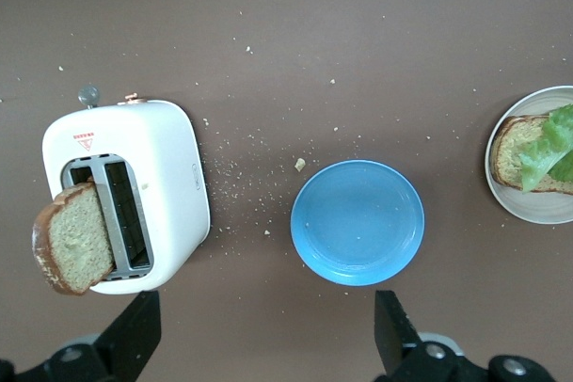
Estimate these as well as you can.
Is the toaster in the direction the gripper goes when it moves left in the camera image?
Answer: yes
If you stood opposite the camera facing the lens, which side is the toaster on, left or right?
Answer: right
